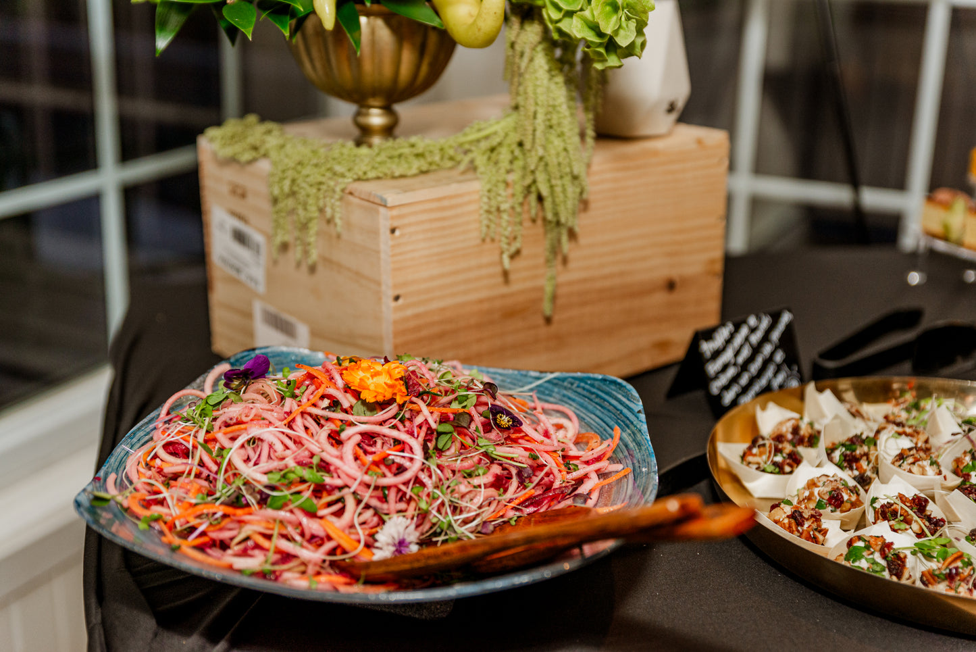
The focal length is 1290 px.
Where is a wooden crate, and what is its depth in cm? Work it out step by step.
Position in the image: (464, 278)
Opposite edges: (210, 267), (721, 251)
Size in pixels = √((721 - 210)² + (267 - 251)²) = 511 px
True size ≈ 48.0 cm
Distance from the camera = focal length × true size / size in pixels = 1290 × 48.0 / 511 = 121.2 cm
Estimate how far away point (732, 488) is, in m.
0.983
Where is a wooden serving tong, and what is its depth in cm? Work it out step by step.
Position in the image: (565, 538)
Opposite edges: (340, 567), (750, 509)
Size in pixels = √((750 - 340)² + (567 - 509)²) = 414 px
True size ≈ 24.7 cm
Distance from the camera = focal length × true size / size in pixels = 1290 × 24.7 / 414 = 77.0 cm
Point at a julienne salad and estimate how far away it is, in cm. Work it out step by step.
Position in the image: (353, 465)
Opposite edges: (107, 484), (615, 445)
Size in pixels = √((615 - 107)² + (484 - 445)²) = 509 px
True size ≈ 34.1 cm
Distance from the camera = focal length × true size / size in pixels = 1290 × 34.1 / 509 = 86.4 cm
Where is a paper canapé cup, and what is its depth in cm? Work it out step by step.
Position in the image: (829, 471)
Opposite edges: (796, 469), (862, 515)
Size in pixels = √((862 - 796)² + (515 - 469)²) = 80 px
True size ≈ 5.9 cm
Distance from the camera = focal length × true size / size in pixels = 1290 × 5.9 / 80 = 95.1 cm
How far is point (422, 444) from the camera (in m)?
0.872
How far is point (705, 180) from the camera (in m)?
1.270
